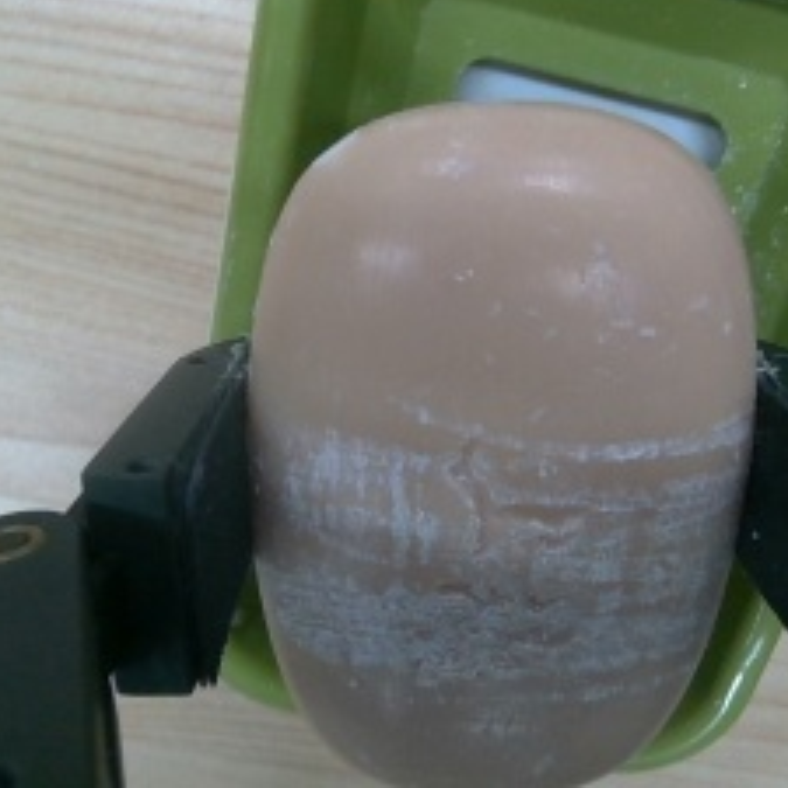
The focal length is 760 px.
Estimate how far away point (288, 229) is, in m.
0.076
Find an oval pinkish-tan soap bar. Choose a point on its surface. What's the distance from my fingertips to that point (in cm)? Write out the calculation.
Where the fingertips would meet: pixel (503, 425), depth ~ 11.2 cm
Oval pinkish-tan soap bar: pixel (502, 376), depth ~ 7.0 cm
Forward = object depth - fingertip depth = 7.0 - 11.2 = -4.2 cm
Right of the fingertips ~ -0.3 cm
Down from the fingertips ~ -0.8 cm
Total distance = sqrt(forward**2 + right**2 + down**2) = sqrt((-4.2)**2 + (-0.3)**2 + (-0.8)**2) = 4.3 cm
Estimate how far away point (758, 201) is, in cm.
12.2
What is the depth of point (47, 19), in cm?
12.3
